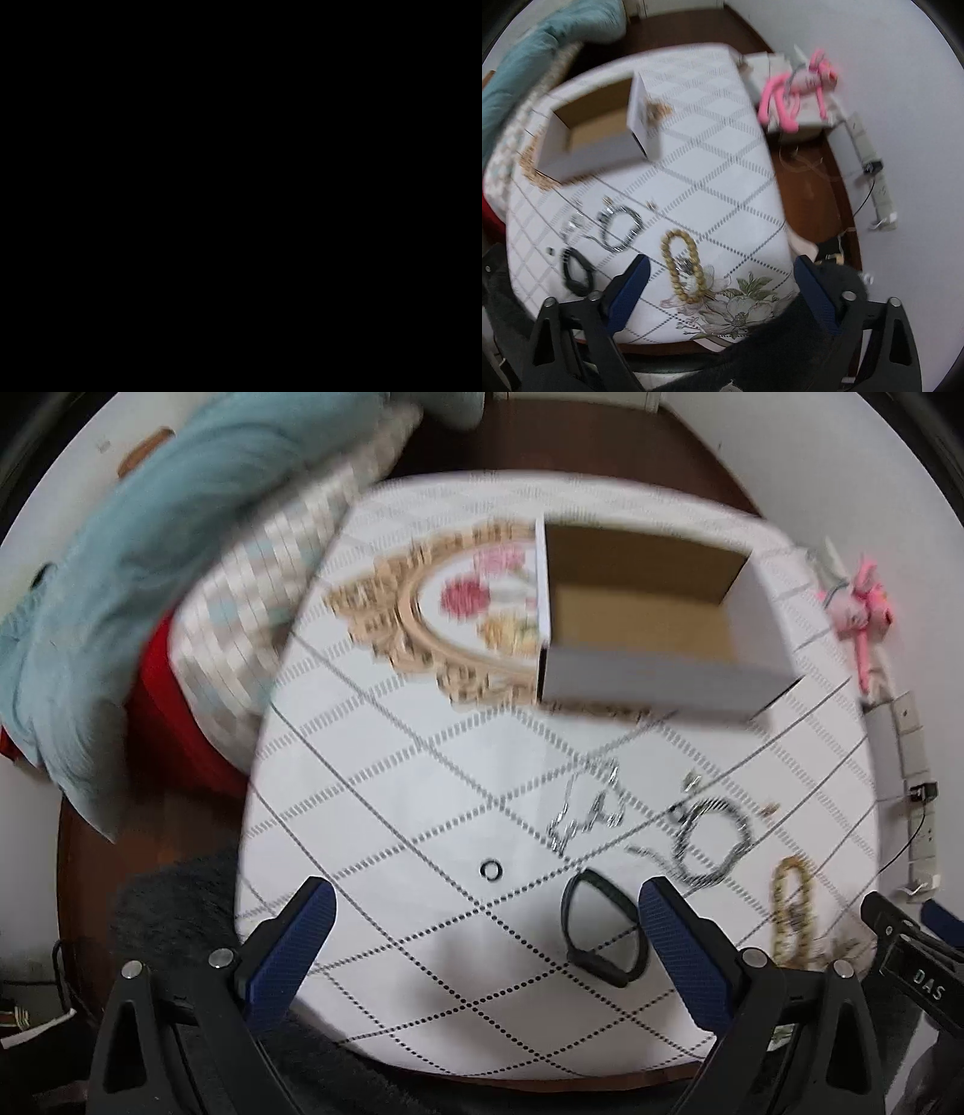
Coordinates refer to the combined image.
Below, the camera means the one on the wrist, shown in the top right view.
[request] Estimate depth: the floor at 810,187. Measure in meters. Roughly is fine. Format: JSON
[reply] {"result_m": 0.73}
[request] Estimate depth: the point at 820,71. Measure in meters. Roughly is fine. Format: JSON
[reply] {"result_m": 0.49}
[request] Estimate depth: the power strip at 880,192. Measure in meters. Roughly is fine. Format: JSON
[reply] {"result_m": 0.46}
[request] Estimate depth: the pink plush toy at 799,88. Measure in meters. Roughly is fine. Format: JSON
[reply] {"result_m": 0.57}
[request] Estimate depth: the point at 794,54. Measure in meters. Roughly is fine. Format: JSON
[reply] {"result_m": 0.57}
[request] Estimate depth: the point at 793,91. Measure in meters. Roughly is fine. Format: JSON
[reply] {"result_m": 0.59}
